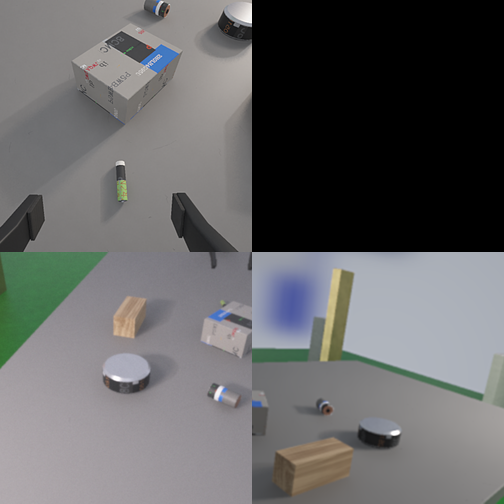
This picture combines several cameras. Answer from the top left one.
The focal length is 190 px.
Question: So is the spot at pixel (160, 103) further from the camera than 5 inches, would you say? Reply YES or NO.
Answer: YES

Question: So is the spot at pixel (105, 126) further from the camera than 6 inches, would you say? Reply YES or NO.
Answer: YES

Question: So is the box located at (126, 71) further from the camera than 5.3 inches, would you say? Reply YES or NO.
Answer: YES

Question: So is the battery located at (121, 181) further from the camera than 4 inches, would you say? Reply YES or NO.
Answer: YES

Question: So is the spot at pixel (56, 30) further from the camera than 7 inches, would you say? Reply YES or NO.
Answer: YES

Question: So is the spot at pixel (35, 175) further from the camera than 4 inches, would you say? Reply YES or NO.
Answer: YES

